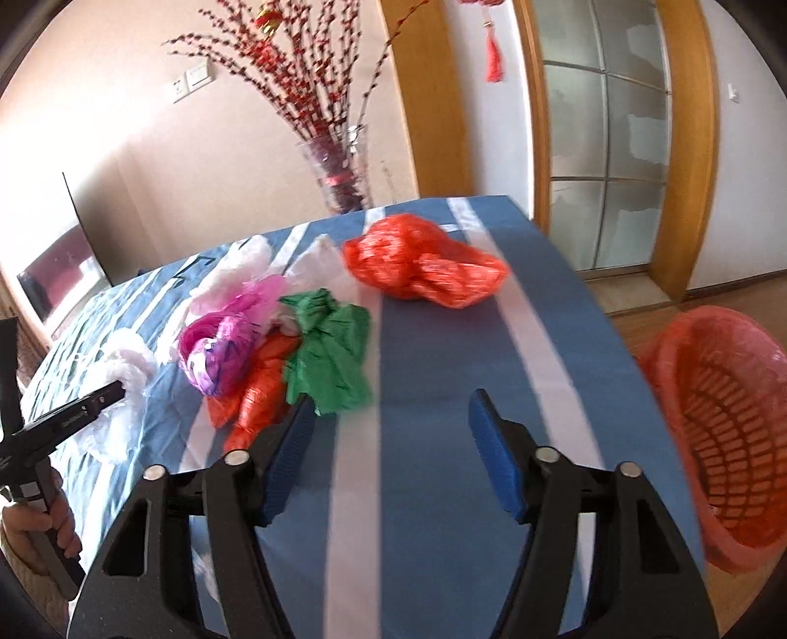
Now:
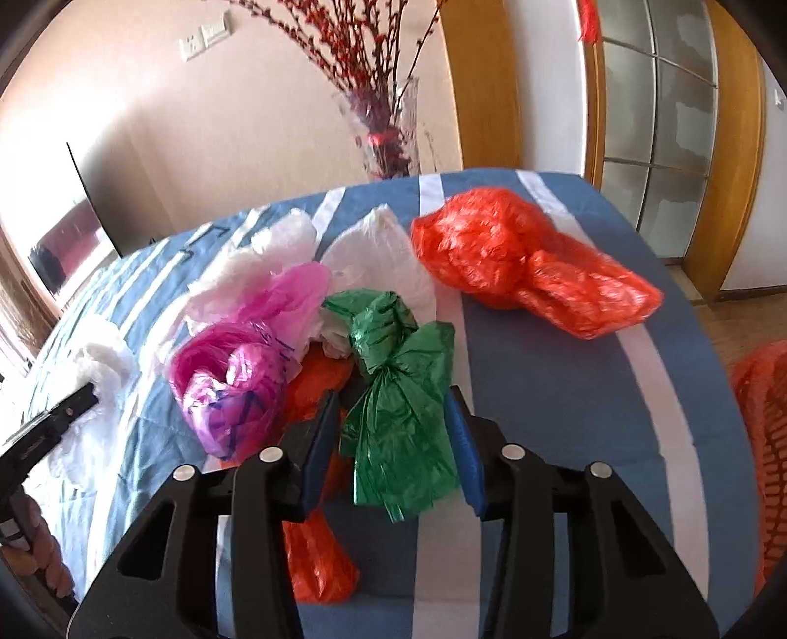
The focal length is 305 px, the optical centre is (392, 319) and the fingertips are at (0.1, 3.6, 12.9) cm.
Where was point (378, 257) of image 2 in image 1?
[323, 271]
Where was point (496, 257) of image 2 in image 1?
[395, 261]
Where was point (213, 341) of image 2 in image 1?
[207, 323]
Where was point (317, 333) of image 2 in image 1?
[276, 316]
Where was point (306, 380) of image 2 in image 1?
[268, 346]
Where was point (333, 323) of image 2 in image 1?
[287, 312]
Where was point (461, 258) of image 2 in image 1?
[372, 264]
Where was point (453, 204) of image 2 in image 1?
[371, 228]
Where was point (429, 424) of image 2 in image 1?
[341, 362]
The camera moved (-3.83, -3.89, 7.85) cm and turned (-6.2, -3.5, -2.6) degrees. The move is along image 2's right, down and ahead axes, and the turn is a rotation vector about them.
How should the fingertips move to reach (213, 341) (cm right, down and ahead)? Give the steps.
Match in image 1: (207, 323)
Lens distortion: too large to triangulate
Depth: about 13.8 cm
Right of the camera: about -9.3 cm
Down from the camera: about 1.1 cm
From the fingertips = (right, down, depth) - fingertips = (-9.3, 1.1, 13.8) - (0.1, 3.6, 12.9) = (-9.4, -2.5, 0.9) cm
Between the fingers? no
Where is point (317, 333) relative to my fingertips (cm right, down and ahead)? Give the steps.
Match in image 1: (276, 316)
Lens distortion: small
Corrected for the turn = (276, 316) rotated by (6.2, 3.5, 2.6) degrees = (297, 278)
Disparity in y = 278 - 333 = -55 px
Pixels from centre = 278 - 319 = -41 px
Depth = (focal length * move down - pixels from centre * move ahead) / disparity = (305 * (-3.89) - (-41) * 7.85) / (-55) = (-1186.45 - (-321.85)) / (-55) = -864.6 / (-55) = 15.7 cm
Right of the camera = (x - centre x) * depth / focal length = (317 - 392) * 15.7 / 305 = -3.9 cm
Down from the camera = (y - centre y) * depth / focal length = (333 - 319) * 15.7 / 305 = 0.7 cm
From the fingertips = (right, down, depth) - fingertips = (-3.9, 0.7, 15.7) - (0.1, 3.6, 12.9) = (-4.0, -2.9, 2.8) cm
Between the fingers? no
